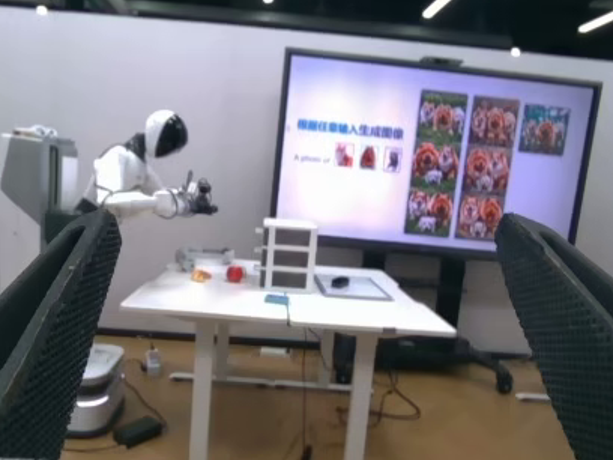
[request] Range to the surface at [598, 50]? Measure in m.
[reply] 5.14 m
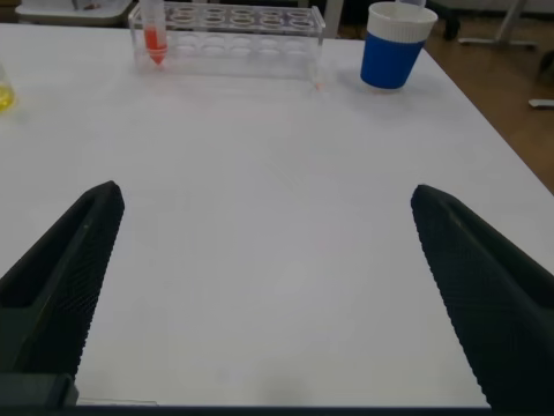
[request] Range to the surface at [350, 116]? Measure in m.
[reply] 0.46 m
